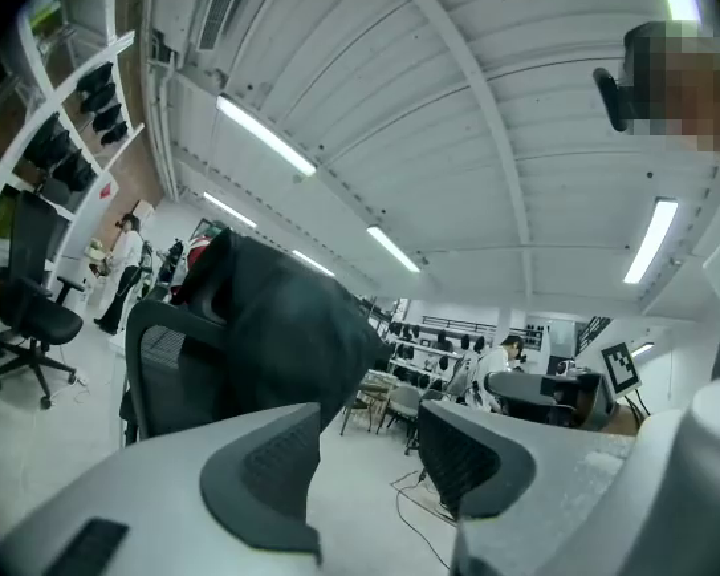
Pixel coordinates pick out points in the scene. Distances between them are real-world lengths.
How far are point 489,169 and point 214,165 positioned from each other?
14.060 ft

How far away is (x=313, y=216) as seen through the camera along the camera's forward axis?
368.5cm

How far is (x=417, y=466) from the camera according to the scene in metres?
1.907

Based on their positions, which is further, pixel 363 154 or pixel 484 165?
pixel 363 154

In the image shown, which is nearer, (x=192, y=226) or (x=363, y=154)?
(x=363, y=154)

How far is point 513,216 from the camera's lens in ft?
6.174

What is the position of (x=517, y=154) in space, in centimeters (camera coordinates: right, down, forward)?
(133.6, -119.0, 127.9)

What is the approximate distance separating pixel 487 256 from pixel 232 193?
464.8 centimetres

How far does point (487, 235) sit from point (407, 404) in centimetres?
255.5

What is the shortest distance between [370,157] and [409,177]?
1.577ft

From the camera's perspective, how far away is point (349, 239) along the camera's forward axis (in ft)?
13.175

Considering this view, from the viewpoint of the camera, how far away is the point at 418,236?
10.070ft

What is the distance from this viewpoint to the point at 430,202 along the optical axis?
2312mm

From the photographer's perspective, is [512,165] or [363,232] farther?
[363,232]

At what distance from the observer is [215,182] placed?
3175 millimetres

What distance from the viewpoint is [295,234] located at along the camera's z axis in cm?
437.0

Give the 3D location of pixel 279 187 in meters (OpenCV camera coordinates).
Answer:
(-1.385, -1.713, 3.163)

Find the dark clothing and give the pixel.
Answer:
(283, 327)
